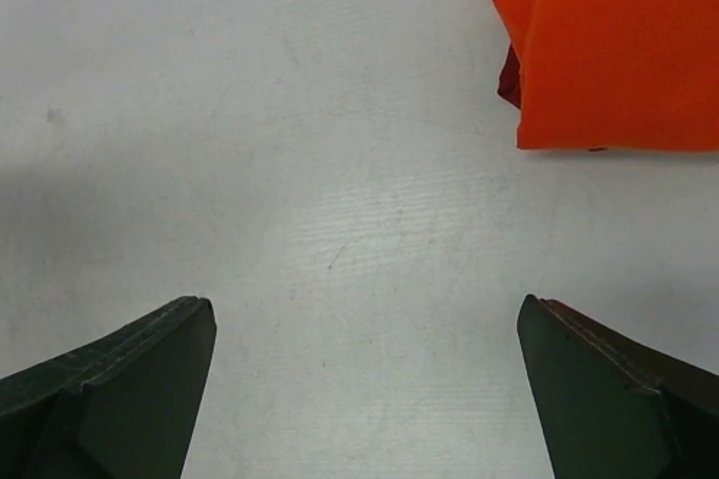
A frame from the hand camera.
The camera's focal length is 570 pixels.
How far off are the gripper fingertips from the folded orange-red cloth shirt at (x=659, y=16) (inches)? Just the number.
=> 10
